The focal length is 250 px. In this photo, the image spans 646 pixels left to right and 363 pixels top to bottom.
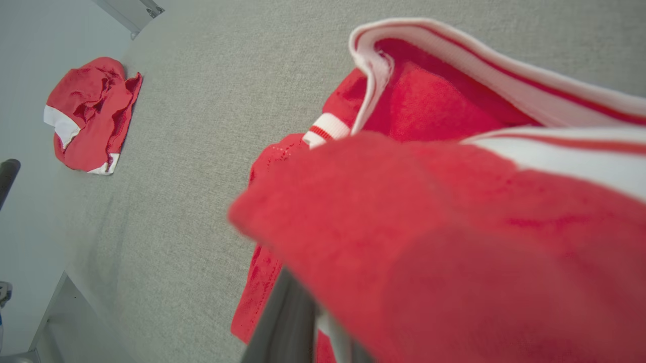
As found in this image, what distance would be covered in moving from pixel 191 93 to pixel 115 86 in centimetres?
19.9

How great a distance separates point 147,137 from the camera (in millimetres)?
273

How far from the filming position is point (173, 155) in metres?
0.238

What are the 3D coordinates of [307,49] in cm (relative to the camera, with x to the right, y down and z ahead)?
(-1.1, -11.2, 20.7)

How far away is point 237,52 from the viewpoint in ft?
0.824

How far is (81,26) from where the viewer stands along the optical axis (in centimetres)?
73.4

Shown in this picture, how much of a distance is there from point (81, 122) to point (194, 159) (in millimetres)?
319

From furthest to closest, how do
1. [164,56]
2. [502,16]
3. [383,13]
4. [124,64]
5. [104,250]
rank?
[124,64]
[164,56]
[104,250]
[383,13]
[502,16]

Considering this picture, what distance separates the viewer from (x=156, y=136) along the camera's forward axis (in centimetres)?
26.5

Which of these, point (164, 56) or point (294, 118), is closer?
point (294, 118)

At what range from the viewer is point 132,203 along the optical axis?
9.83 inches

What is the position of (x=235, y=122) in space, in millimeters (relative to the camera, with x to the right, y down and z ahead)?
(-73, -51, 213)

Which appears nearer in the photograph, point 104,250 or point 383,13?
point 383,13

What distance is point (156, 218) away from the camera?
22.3 cm

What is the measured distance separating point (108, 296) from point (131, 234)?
69mm

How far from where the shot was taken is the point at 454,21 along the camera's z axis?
0.159 m

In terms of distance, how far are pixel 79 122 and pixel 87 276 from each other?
10.36 inches

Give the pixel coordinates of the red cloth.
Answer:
(429, 226)
